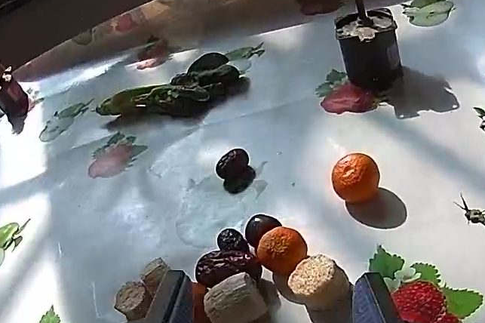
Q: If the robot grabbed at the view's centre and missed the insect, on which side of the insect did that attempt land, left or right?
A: left
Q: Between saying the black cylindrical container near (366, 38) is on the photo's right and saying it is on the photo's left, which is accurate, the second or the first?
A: the first
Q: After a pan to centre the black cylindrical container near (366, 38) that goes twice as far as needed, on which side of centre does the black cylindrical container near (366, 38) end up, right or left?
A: left
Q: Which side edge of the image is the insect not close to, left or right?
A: left
